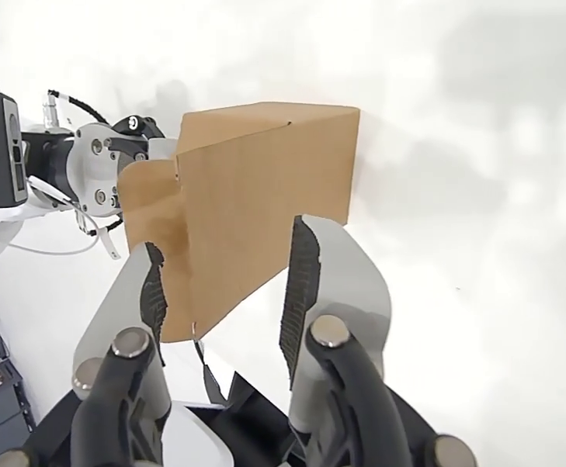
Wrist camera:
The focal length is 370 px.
In the depth comparison of the spot at (x=484, y=281) and the spot at (x=64, y=461), the closer one is the spot at (x=64, y=461).
distance from the spot at (x=465, y=374) to the spot at (x=484, y=281) is roughly 7.5 centimetres
Subtracting the depth of the spot at (x=530, y=340) from that of the spot at (x=23, y=322) gives 295.3 centimetres.
